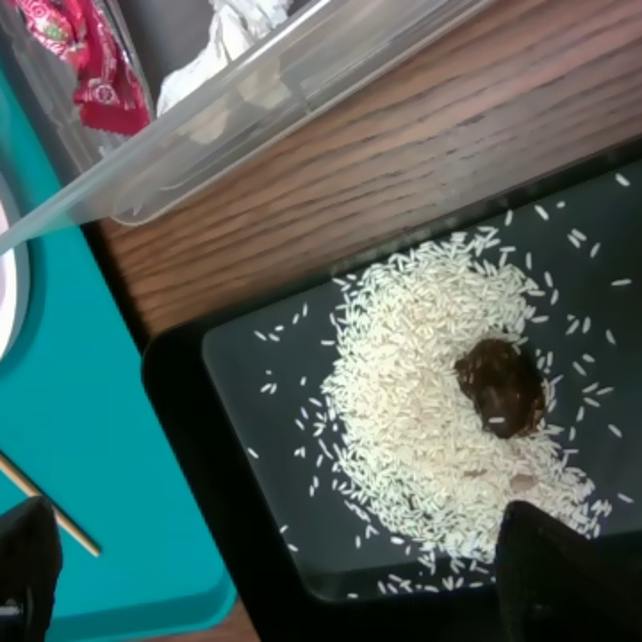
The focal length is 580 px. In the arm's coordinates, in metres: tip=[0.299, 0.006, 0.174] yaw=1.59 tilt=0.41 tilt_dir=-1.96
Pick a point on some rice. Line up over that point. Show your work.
Rice: pixel (436, 302)
Where the gripper would land: (426, 298)
Gap right in the image ≈ 0.004 m
Gap up in the image ≈ -0.001 m
Image right, in the arm's axes = (cos(yaw), sin(yaw)) = (cos(1.59), sin(1.59)) = (-0.019, 1.000)
Image up, in the arm's axes = (-sin(yaw), cos(yaw)) = (-1.000, -0.019)
Move = gap right · image right + gap up · image up = 0.004 · (-0.019, 1.000) + (-0.001) · (-1.000, -0.019) = (0.001, 0.004) m
Goal = tip + move = (0.299, 0.006) + (0.001, 0.004) = (0.300, 0.010) m
Length of the move = √(0.001² + 0.004²) = 0.004 m
Lined up before moving (within 0.02 m)? 0.004 < 0.02, so yes
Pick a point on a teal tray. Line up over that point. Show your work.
Teal tray: pixel (59, 409)
Where the gripper would land: (426, 298)
Gap right in the image ≈ -0.218 m
Gap up in the image ≈ -0.092 m
Image right, in the arm's axes = (cos(yaw), sin(yaw)) = (cos(1.59), sin(1.59)) = (-0.019, 1.000)
Image up, in the arm's axes = (-sin(yaw), cos(yaw)) = (-1.000, -0.019)
Move = gap right · image right + gap up · image up = -0.218 · (-0.019, 1.000) + (-0.092) · (-1.000, -0.019) = (0.096, -0.216) m
Goal = tip + move = (0.299, 0.006) + (0.096, -0.216) = (0.395, -0.210) m
Length of the move = √(0.096² + (-0.216)²) = 0.236 m
Lined up before moving (within 0.02 m)? 0.236 ≥ 0.02, so no
